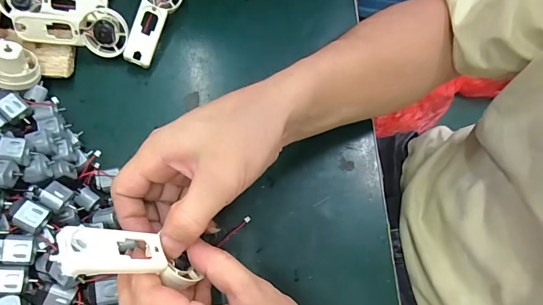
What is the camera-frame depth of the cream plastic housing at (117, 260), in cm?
20.2
